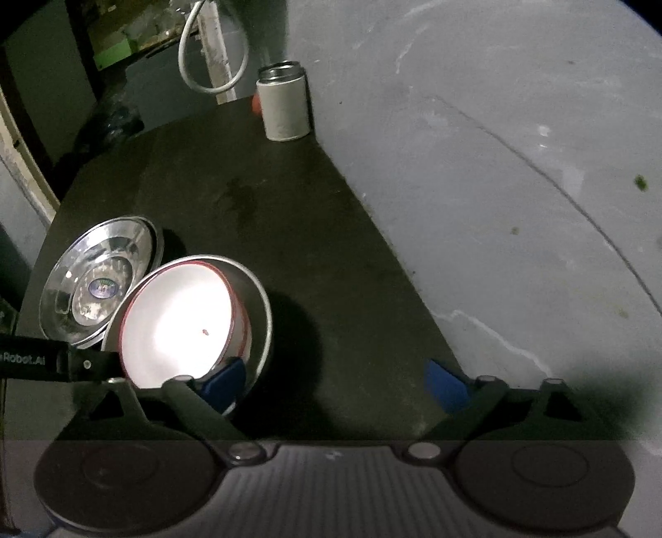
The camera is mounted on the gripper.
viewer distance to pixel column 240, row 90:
71.4 centimetres
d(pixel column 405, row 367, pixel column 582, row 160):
16.5 centimetres
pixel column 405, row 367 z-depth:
19.9 centimetres
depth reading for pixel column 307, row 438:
17.4 centimetres
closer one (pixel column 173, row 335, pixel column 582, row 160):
pixel column 582, row 160
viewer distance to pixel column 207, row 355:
16.7 centimetres
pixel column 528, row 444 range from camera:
4.9 centimetres
